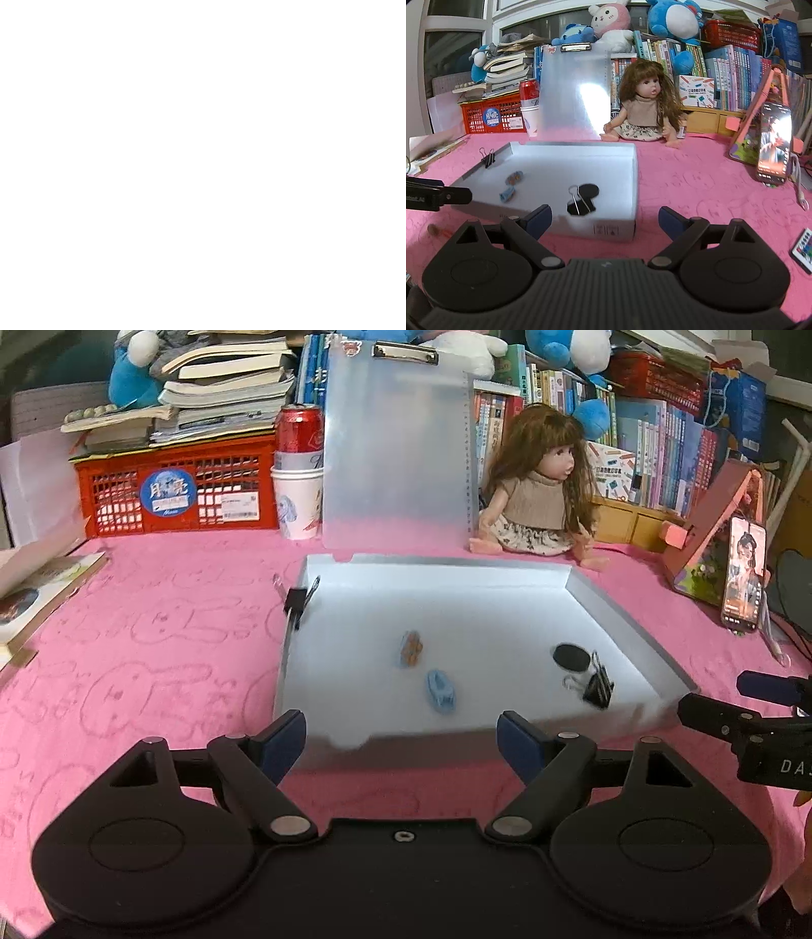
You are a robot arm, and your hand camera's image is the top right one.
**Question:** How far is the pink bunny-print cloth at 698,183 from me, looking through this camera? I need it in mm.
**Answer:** 314 millimetres

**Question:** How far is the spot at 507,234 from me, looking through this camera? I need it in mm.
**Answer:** 70 millimetres

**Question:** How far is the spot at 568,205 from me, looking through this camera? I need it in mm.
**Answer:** 246 millimetres

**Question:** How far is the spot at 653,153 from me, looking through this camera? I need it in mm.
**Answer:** 434 millimetres

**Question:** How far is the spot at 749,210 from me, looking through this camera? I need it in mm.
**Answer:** 229 millimetres

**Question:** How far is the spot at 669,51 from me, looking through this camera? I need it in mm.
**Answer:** 534 millimetres

